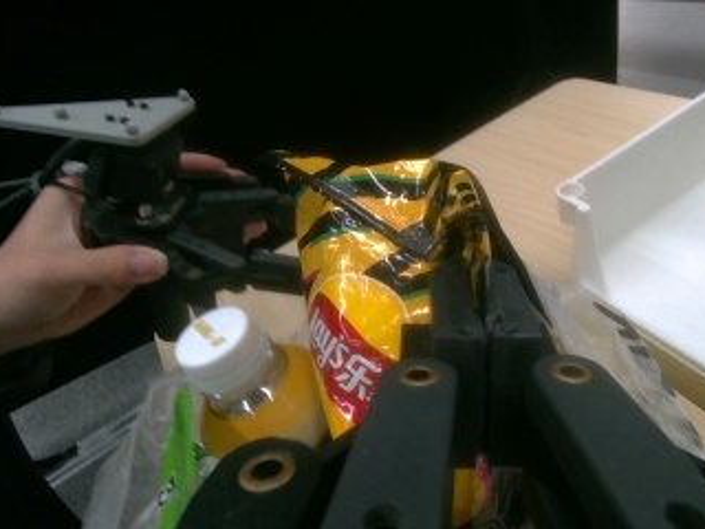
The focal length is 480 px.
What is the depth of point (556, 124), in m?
0.55
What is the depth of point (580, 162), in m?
0.48
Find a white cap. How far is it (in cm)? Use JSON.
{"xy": [221, 347], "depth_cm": 16.7}
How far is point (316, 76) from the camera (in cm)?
118.3
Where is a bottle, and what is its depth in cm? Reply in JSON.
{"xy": [254, 380], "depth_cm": 17.7}
